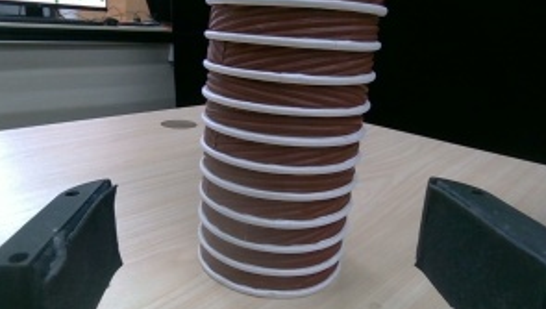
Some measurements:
Input: how far away is the point at (271, 300) from the camera in this shot
Output: Roughly 20.9cm from the viewpoint.
Input: Which object has the greater depth, the point at (413, 108) or the point at (247, 208)?
Output: The point at (413, 108) is further away.
Input: Length of the straight line joining the point at (413, 108) and the point at (271, 300)?
Output: Roughly 77.0cm in a straight line.
Input: How far away does the point at (319, 234) sit from the point where this was shot?
Output: I'd estimate 20.8cm.
Input: Please estimate how far the point at (93, 278) lies from the point at (319, 234).
Output: Somewhere around 14.1cm.
